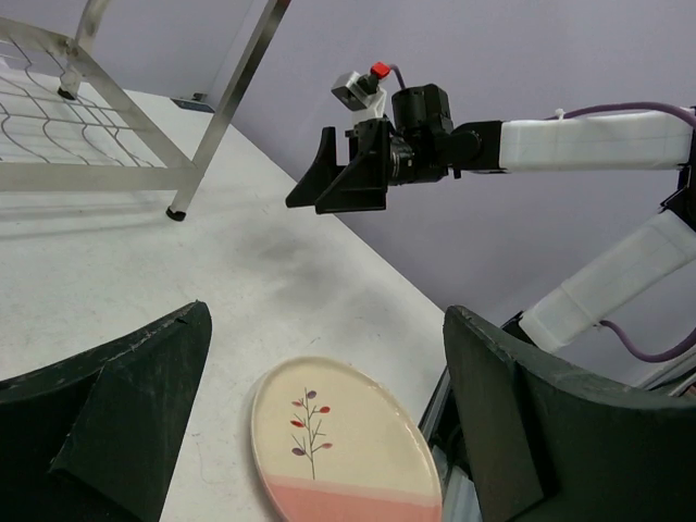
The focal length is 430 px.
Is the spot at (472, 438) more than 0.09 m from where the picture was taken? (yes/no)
Yes

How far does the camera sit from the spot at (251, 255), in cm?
About 57 cm

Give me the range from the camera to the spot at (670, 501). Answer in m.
About 0.05 m

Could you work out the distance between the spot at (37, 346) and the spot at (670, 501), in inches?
About 15 in

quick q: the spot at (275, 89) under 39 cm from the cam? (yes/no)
No

